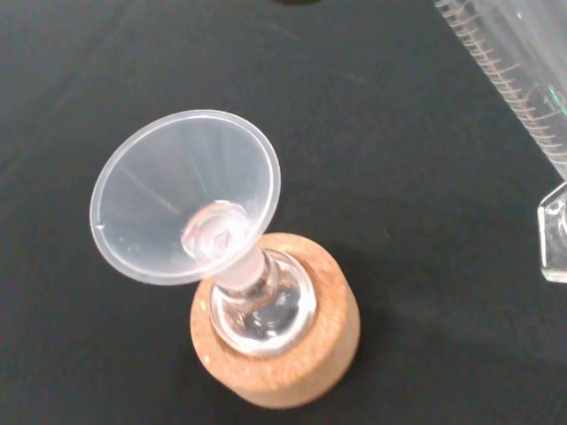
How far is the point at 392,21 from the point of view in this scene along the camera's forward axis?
0.389 m

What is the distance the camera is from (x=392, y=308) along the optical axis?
270 millimetres

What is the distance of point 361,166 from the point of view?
326 millimetres

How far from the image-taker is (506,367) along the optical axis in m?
0.240

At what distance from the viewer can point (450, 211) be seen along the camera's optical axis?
292 mm

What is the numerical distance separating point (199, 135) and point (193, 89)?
0.237 m

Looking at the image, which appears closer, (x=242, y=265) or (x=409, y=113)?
(x=242, y=265)

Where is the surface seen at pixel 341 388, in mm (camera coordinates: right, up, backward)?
(26, -83, -256)

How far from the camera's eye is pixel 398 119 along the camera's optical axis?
33.8 centimetres

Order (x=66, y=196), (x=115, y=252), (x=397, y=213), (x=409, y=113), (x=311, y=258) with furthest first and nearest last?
(x=66, y=196), (x=409, y=113), (x=397, y=213), (x=311, y=258), (x=115, y=252)

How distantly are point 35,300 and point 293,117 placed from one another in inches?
8.00

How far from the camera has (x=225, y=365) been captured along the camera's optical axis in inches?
9.61

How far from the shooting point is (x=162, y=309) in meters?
0.310

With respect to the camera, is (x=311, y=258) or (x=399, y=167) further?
(x=399, y=167)

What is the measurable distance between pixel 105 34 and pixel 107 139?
13.6 centimetres

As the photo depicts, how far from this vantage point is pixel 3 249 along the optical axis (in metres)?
0.377

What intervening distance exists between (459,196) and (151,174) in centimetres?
17.6

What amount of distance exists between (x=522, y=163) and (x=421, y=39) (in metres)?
0.124

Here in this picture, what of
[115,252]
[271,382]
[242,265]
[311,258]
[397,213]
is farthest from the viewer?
[397,213]

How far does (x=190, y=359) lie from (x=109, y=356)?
51 millimetres

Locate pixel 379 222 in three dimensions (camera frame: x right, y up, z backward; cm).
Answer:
(5.2, -0.5, -30.0)

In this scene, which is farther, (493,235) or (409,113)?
(409,113)

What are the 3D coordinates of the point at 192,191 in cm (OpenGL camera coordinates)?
(-3.5, 0.8, -20.2)
